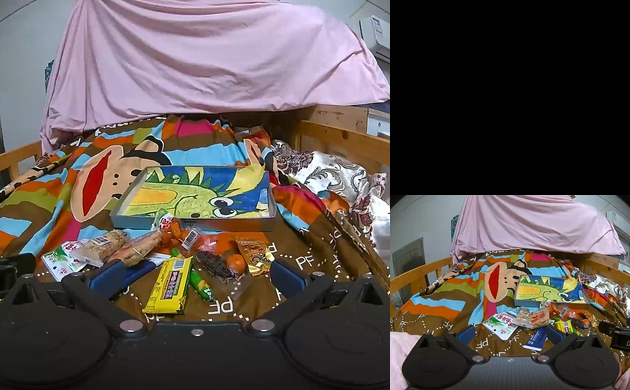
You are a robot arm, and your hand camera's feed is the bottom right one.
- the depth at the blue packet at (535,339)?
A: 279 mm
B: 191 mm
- A
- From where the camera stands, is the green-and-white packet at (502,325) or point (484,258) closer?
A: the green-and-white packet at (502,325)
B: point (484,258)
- A
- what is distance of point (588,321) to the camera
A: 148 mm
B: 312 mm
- B
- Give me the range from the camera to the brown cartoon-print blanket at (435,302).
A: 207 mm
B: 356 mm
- B
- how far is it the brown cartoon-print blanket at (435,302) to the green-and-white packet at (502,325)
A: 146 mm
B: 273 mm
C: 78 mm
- B
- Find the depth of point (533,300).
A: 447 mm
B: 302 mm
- A
